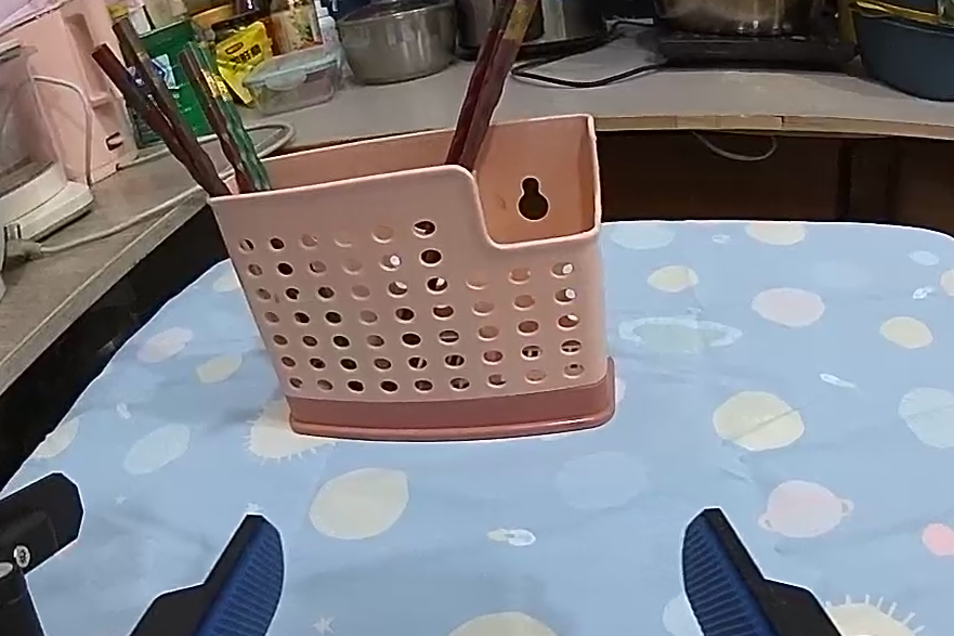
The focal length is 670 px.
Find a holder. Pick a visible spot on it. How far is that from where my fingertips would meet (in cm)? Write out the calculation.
Where the fingertips would meet: pixel (488, 540), depth: about 12.9 cm
Holder: pixel (425, 311), depth: about 31.3 cm
Ahead = object depth - fingertip depth = 31.3 - 12.9 = 18.4 cm
Right of the fingertips: about -2.8 cm
Down from the fingertips: about -5.7 cm
Distance = sqrt(ahead^2 + right^2 + down^2) = sqrt(18.4^2 + (-2.8)^2 + (-5.7)^2) = 19.5 cm
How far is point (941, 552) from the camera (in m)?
0.232
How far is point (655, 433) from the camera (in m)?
0.327
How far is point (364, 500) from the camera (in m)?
0.324
